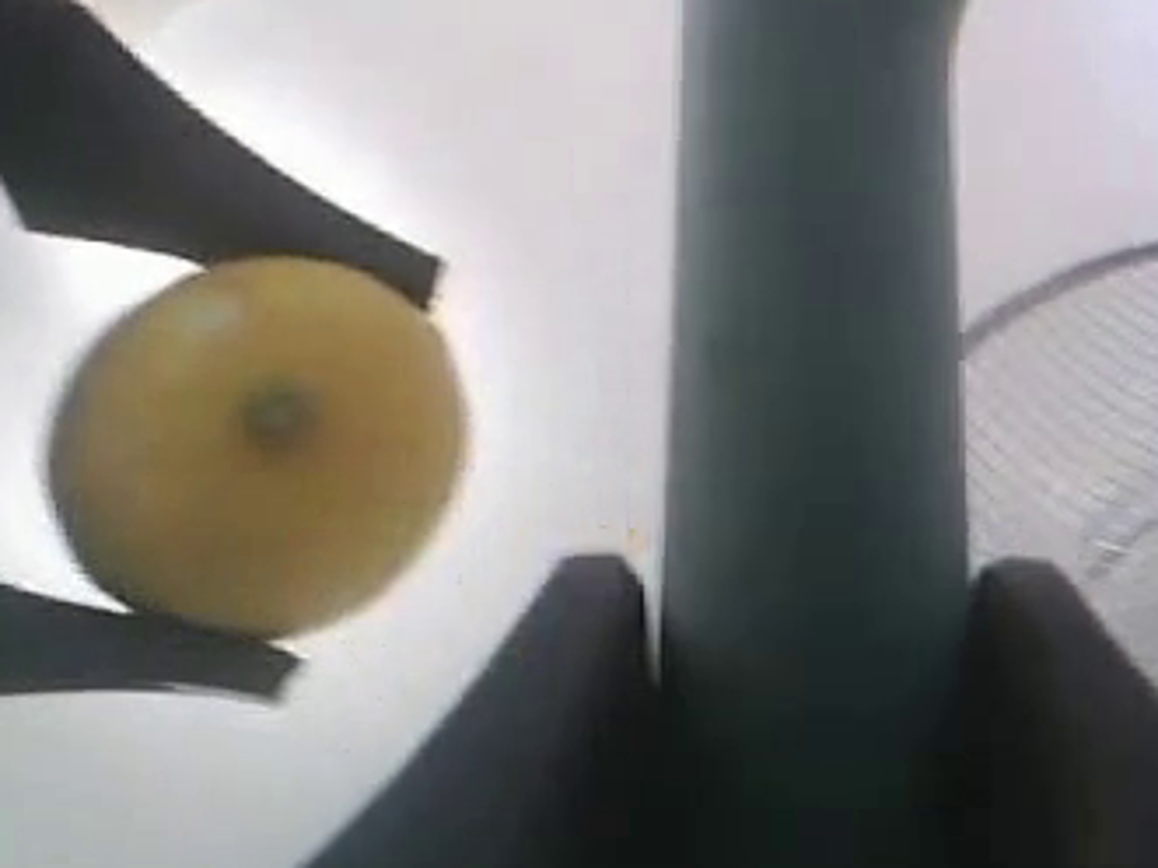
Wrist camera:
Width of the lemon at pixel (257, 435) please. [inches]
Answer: 2.0 in
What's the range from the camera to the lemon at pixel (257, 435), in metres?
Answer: 0.218 m
